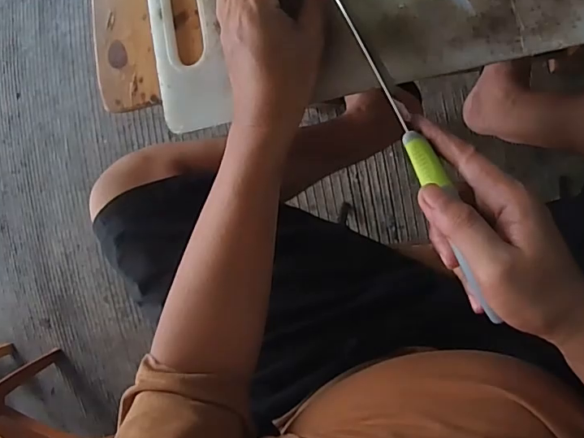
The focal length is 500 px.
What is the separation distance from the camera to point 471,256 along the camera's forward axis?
257 millimetres

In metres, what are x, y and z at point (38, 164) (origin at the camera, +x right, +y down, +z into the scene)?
(-0.745, -0.135, 1.332)

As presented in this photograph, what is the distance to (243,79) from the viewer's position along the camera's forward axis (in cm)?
35.0

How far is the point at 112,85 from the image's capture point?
46.8 cm

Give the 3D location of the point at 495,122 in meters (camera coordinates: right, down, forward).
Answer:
(0.281, -0.125, 0.638)

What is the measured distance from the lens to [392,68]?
0.353 meters

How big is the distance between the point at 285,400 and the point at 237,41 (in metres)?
0.327

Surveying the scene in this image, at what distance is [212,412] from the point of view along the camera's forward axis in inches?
13.97

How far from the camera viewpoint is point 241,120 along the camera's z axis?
360mm

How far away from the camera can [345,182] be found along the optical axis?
3.303 ft

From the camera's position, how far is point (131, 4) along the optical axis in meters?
0.445

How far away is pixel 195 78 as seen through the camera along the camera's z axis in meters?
0.420

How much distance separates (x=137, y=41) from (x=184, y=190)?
18.0cm

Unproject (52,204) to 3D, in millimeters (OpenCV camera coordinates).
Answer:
(-689, -20, 1331)
